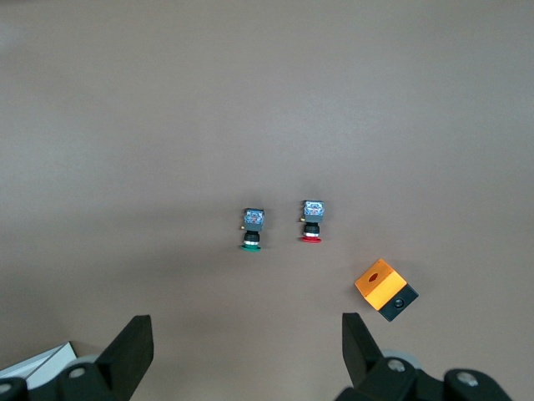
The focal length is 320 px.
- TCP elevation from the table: 455 millimetres
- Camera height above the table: 610 millimetres
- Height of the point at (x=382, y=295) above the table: 74 millimetres
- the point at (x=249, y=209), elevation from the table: 24 millimetres
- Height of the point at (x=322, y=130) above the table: 0 millimetres
